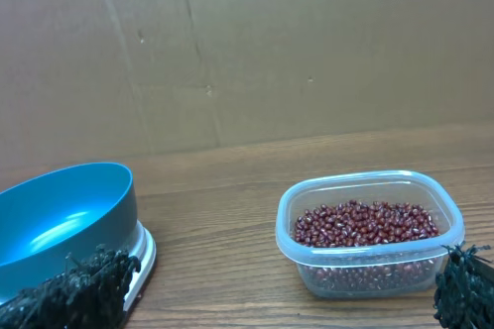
How much distance separates the camera from the bowl at (x=389, y=270)? I need it in inches.
Maybe 10.0 in.

Operator check: the bowl at (x=389, y=270) left or right of TCP?
Right, no doubt.

Using the camera on my hand, how far up or down is the bowl at (x=389, y=270) from where I point? I need it in inches.
Target offset 4.8 in down.

